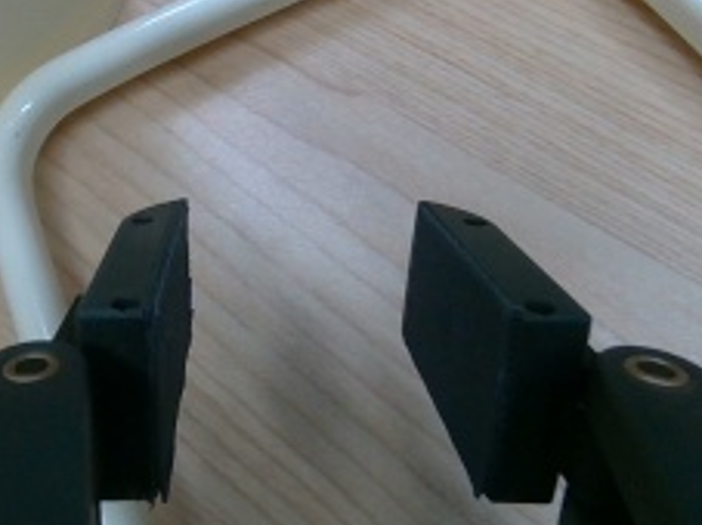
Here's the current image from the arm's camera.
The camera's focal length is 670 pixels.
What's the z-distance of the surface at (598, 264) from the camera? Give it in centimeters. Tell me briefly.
The distance from the camera to the surface at (598, 264) is 14.5 centimeters.
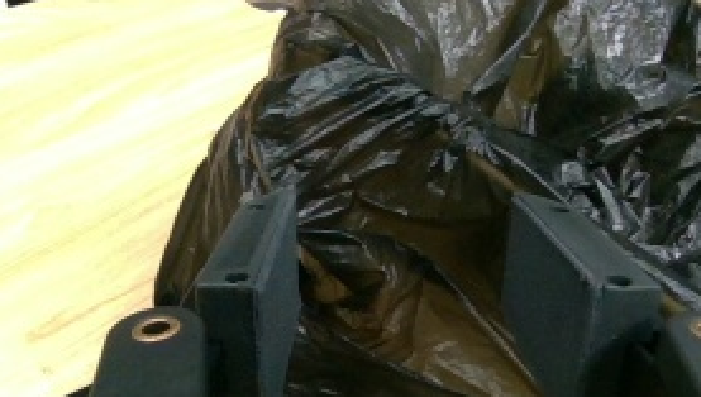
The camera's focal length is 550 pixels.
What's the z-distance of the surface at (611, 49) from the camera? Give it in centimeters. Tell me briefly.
The distance from the camera to the surface at (611, 49) is 17.4 centimeters.
